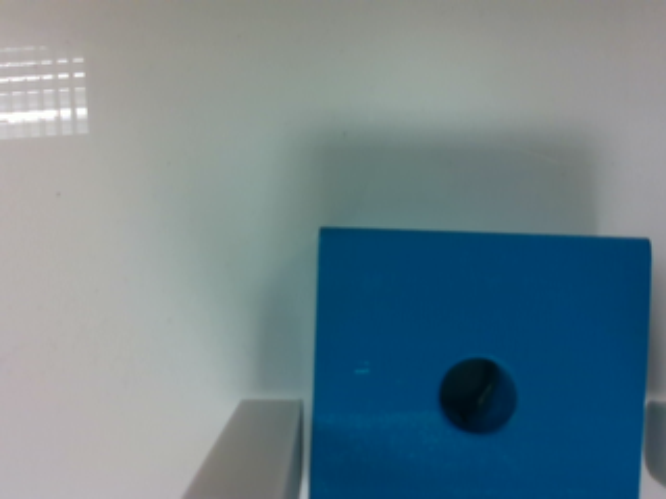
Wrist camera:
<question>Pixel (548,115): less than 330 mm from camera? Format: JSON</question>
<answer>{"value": true}</answer>
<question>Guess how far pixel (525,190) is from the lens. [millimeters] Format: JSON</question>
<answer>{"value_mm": 167}</answer>
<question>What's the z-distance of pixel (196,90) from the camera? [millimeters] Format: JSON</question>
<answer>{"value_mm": 165}</answer>
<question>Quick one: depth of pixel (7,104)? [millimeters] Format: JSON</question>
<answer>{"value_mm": 165}</answer>
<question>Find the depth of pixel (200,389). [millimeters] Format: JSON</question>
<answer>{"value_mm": 170}</answer>
